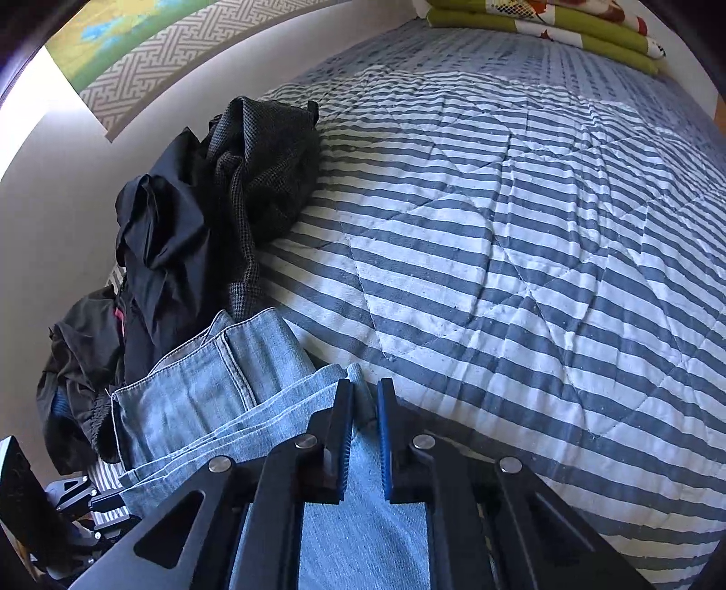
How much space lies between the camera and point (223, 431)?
0.144 metres

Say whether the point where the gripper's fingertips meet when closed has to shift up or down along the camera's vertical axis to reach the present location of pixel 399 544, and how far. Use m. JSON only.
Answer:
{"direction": "down", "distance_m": 0.077}

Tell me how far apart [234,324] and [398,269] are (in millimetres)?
117

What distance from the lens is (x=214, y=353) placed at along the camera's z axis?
165mm

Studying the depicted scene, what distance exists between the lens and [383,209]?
221mm

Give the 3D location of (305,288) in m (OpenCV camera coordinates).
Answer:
(-0.044, -0.016, 0.213)

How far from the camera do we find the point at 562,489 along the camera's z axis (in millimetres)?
98

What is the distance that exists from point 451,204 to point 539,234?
0.237ft

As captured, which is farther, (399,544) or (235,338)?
(235,338)

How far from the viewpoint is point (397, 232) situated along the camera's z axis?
205 mm

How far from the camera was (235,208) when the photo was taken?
0.200 meters

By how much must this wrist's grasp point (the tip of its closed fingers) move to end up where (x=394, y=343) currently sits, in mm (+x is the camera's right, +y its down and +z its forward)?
(18, -16, 41)

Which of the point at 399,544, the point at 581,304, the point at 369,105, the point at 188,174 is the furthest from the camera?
the point at 369,105

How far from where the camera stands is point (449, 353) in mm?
155

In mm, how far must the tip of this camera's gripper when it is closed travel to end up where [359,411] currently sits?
14

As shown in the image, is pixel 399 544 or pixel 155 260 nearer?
pixel 399 544

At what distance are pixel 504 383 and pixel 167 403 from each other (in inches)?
8.83

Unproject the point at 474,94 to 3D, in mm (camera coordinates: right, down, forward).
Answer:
(151, -291, 273)

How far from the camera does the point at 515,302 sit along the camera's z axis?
15.3 centimetres

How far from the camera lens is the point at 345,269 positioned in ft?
0.679

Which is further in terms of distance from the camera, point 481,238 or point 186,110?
point 186,110

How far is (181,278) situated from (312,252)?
4.57 inches

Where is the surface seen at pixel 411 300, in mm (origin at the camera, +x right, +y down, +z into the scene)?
(32, -6, 178)

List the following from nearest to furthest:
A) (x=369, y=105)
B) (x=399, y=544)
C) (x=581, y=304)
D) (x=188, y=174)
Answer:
(x=399, y=544) < (x=581, y=304) < (x=188, y=174) < (x=369, y=105)

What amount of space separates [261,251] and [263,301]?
61 millimetres

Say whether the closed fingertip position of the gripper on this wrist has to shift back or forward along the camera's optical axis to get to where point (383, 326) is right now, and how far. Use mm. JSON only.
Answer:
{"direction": "forward", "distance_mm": 48}

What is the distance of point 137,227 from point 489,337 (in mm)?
323
